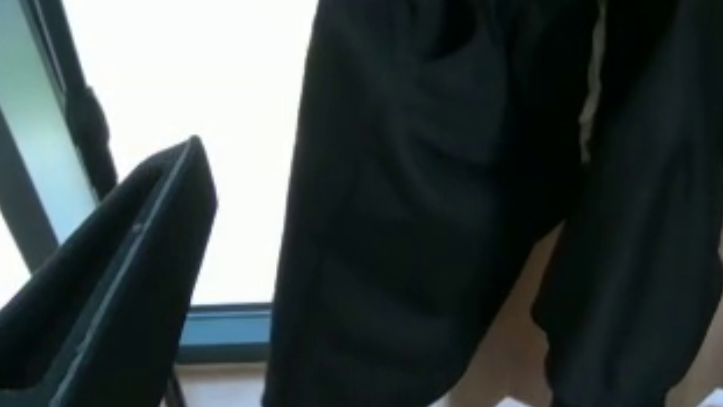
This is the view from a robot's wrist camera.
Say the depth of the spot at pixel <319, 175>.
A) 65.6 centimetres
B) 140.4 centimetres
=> A
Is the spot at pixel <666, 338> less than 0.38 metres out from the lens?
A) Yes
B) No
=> B
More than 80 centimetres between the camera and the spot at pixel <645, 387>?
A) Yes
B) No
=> B
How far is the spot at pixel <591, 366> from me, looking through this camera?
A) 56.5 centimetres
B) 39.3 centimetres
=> A
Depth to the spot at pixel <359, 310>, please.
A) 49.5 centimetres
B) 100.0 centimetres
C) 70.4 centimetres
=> C
